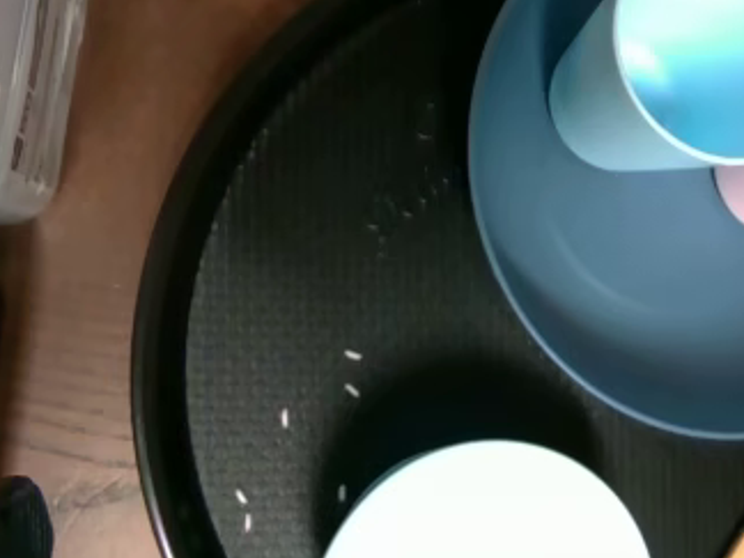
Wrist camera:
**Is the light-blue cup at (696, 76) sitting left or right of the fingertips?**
Easy: right.

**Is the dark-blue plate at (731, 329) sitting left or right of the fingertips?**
Easy: right.

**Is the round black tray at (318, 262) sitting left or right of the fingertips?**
Easy: left.

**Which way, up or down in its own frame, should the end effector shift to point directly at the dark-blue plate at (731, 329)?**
For pointing at the dark-blue plate at (731, 329), the required vertical shift in the end effector's frame is down.

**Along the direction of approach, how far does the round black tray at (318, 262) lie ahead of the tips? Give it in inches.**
Looks like 7 inches.

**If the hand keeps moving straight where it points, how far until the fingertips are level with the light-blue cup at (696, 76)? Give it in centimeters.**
Approximately 21 centimeters.

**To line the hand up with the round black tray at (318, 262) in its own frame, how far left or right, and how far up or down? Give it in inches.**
Shift 1 inch to the left and 2 inches down.

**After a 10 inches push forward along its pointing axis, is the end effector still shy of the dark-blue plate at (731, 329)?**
Nope.

